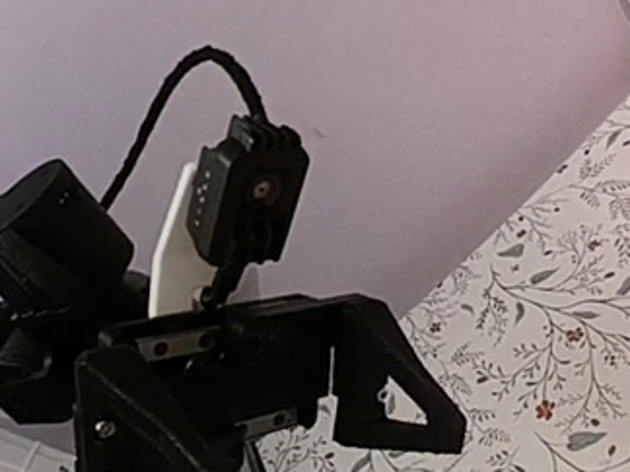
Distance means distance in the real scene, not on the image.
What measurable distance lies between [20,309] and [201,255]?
134mm

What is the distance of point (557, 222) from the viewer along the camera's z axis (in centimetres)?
66.8

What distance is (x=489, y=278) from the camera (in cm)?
67.7

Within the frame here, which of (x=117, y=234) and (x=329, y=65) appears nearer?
(x=117, y=234)

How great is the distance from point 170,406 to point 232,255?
70 mm

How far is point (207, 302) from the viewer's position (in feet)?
0.88

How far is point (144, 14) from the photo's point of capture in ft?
1.95

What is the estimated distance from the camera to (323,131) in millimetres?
689

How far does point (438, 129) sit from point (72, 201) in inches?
20.40

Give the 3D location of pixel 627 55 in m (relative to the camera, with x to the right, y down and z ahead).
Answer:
(0.415, -0.235, 0.791)

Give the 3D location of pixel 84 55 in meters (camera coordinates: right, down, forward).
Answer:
(-0.215, -0.174, 0.588)

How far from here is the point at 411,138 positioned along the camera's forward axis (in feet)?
2.38

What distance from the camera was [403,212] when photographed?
0.75 meters

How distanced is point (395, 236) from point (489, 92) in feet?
0.65

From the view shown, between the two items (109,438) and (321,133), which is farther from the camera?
(321,133)

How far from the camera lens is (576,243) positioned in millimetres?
626

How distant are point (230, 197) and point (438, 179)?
21.48 inches

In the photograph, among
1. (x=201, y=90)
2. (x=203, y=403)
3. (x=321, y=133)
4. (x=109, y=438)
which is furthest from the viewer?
(x=321, y=133)

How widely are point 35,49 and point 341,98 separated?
0.31m

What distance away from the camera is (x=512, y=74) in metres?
0.74

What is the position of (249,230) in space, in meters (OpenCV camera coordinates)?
(-0.024, -0.002, 0.247)

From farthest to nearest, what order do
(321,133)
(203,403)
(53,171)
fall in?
(321,133)
(53,171)
(203,403)
